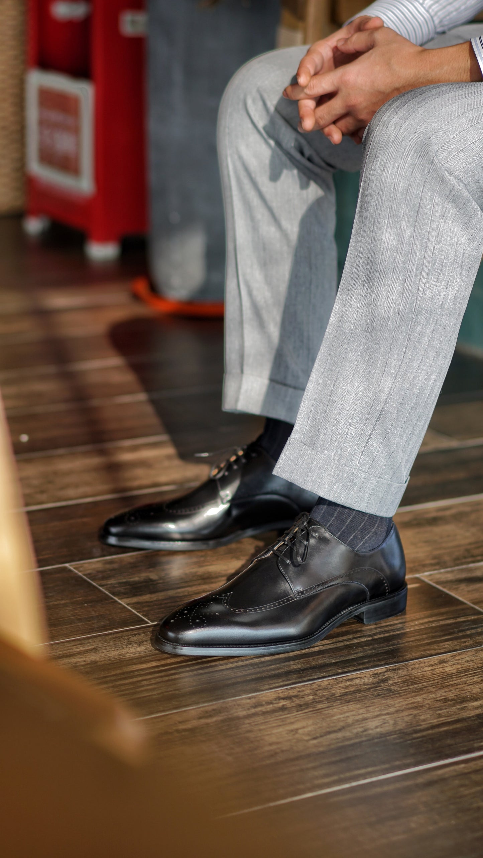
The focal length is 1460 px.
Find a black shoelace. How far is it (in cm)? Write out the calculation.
Pixel: (231, 461)
Edges: (209, 472), (255, 449)
Apparent size = √((255 - 209)² + (472 - 449)²) = 51 px
Physical size ≈ 6.5 cm
Distance from the camera = focal length · physical size / apparent size = 1460 · 6.5 / 51 = 186.1 cm
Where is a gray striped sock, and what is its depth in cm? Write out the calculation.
Pixel: (352, 525)
Edges: (312, 510), (384, 538)
Apparent size = √((384 - 312)² + (538 - 510)²) = 77 px
Physical size ≈ 8.6 cm
Distance from the camera = focal length · physical size / apparent size = 1460 · 8.6 / 77 = 163.1 cm
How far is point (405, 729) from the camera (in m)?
1.459
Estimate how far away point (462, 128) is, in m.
1.522
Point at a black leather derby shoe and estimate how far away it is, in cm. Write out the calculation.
Pixel: (290, 597)
Edges: (153, 642), (403, 559)
Apparent size = √((403 - 153)² + (642 - 559)²) = 263 px
Physical size ≈ 29.1 cm
Distance from the camera = focal length · physical size / apparent size = 1460 · 29.1 / 263 = 161.5 cm
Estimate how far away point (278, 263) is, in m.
1.870
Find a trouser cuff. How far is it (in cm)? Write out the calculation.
Pixel: (337, 480)
Edges: (280, 456), (397, 505)
Apparent size = √((397 - 280)² + (505 - 456)²) = 127 px
Physical size ≈ 13.7 cm
Distance from the camera = focal length · physical size / apparent size = 1460 · 13.7 / 127 = 157.5 cm
